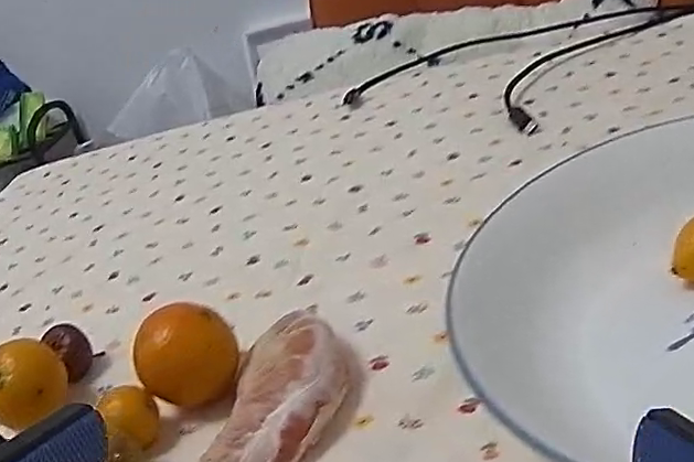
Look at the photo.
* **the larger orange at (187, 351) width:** 4 centimeters
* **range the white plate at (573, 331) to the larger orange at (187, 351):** 14 centimeters
